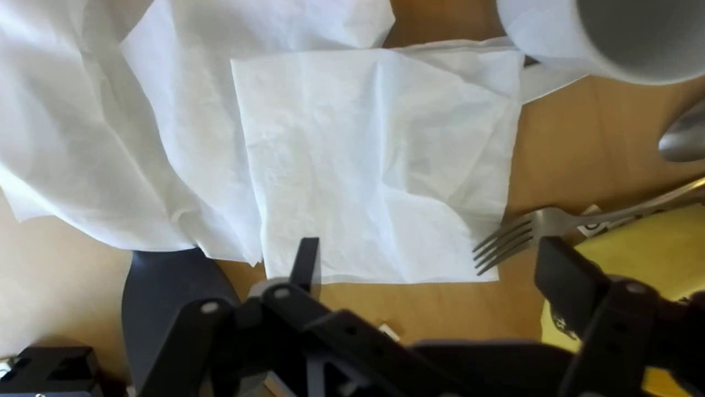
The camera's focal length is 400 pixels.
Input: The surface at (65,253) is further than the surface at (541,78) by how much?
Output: 4.4 cm
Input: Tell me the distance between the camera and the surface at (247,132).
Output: 23.6 cm
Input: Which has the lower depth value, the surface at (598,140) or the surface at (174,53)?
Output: The surface at (174,53)
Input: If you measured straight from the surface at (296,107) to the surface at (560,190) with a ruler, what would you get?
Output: 18.1 cm
